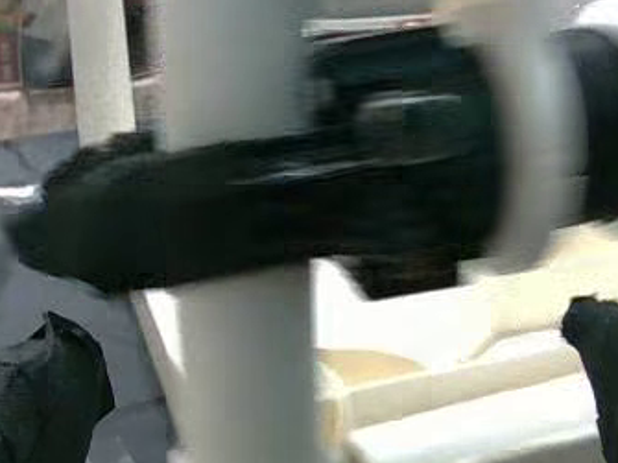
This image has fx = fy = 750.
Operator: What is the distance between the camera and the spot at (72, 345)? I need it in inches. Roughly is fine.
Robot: Maybe 4 inches.
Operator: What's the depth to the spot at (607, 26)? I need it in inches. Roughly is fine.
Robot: It's 7 inches away.
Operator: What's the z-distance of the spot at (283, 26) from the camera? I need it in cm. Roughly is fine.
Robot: The camera is 16 centimeters from the spot at (283, 26).
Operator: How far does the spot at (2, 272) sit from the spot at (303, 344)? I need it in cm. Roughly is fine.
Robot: Looks like 33 centimeters.
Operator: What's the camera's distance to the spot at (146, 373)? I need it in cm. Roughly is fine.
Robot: Maybe 35 centimeters.
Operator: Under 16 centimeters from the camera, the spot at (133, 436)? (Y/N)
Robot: N.
